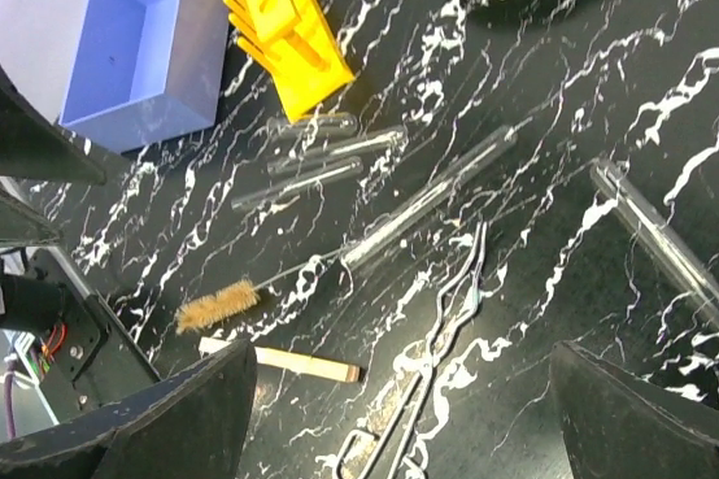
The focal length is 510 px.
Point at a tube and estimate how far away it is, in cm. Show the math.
Pixel: (659, 240)
Edge pixels: (673, 279), (697, 258)
Size in pixels = sqrt((697 - 673)**2 + (279 - 258)**2) = 32 px
Actual size ~ 2.0 cm
Distance from the camera = focal length * actual size / size in pixels = 510 * 2.0 / 32 = 31.9 cm
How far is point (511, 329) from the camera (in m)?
0.377
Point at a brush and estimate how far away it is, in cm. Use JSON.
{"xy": [236, 299], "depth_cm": 47.7}
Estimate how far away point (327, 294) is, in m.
0.454
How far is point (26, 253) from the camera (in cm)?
65.1
